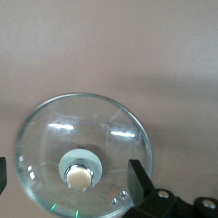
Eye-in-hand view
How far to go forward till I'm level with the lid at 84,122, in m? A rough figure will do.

0.19 m

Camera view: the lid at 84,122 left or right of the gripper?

right

